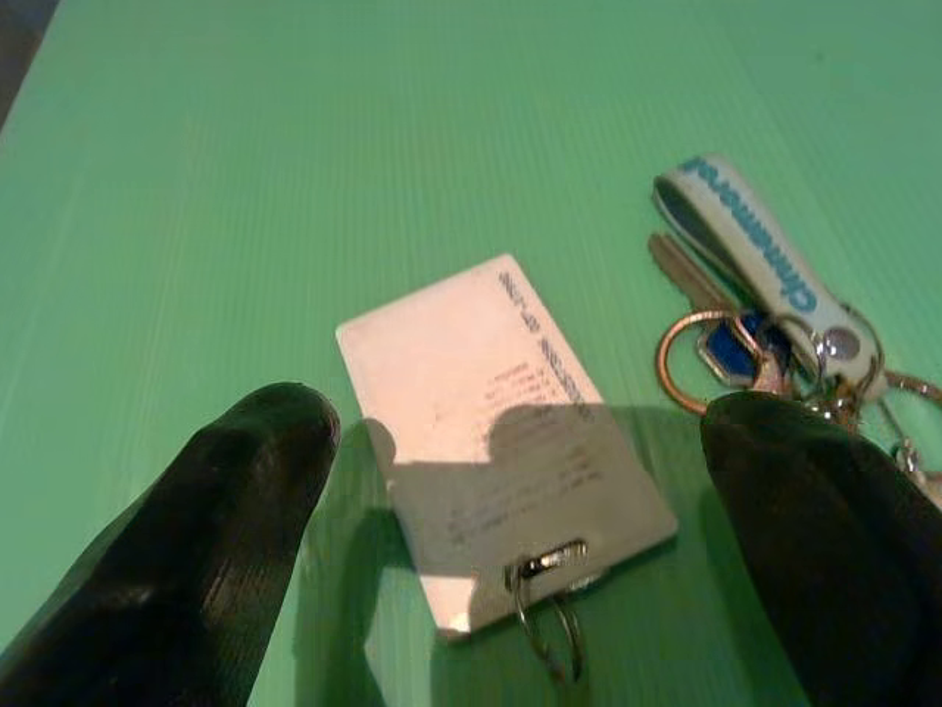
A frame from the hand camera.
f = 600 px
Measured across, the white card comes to 4.5 cm.
